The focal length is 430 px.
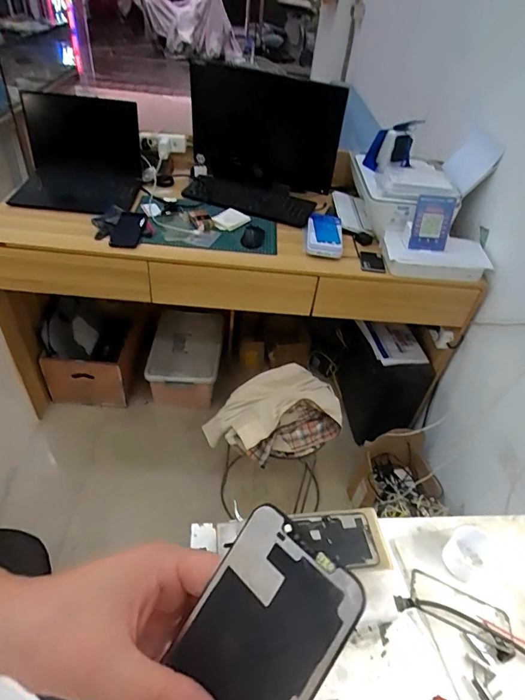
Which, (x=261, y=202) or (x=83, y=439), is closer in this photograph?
(x=261, y=202)

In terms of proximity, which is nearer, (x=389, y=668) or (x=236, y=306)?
(x=389, y=668)

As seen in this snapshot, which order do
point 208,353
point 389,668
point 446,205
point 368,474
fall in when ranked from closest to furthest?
1. point 389,668
2. point 446,205
3. point 368,474
4. point 208,353

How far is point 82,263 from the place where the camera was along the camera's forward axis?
1.171 meters

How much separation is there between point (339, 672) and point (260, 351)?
1392 millimetres

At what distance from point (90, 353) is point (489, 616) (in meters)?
1.603

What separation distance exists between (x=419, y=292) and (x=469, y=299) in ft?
0.478

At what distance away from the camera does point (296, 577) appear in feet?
0.650

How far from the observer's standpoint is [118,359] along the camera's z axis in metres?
1.897

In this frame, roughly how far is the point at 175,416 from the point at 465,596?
1289 millimetres

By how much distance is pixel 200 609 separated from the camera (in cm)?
21.5

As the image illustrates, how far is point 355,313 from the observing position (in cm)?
129.7

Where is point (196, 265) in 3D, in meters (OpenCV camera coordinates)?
(-0.179, -0.230, 1.172)

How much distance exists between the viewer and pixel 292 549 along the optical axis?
0.667 ft

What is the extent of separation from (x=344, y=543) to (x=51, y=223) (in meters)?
1.185

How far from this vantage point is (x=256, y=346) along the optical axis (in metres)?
1.873

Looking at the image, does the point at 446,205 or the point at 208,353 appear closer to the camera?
the point at 446,205

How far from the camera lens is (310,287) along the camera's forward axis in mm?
1224

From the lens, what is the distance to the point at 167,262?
45.66 inches

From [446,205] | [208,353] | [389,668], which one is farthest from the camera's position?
[208,353]

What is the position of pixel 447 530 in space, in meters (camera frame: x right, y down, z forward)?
(0.303, 0.296, 0.705)

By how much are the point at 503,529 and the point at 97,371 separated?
138.0cm

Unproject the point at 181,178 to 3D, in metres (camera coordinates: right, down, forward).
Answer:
(-0.274, -0.584, 1.463)
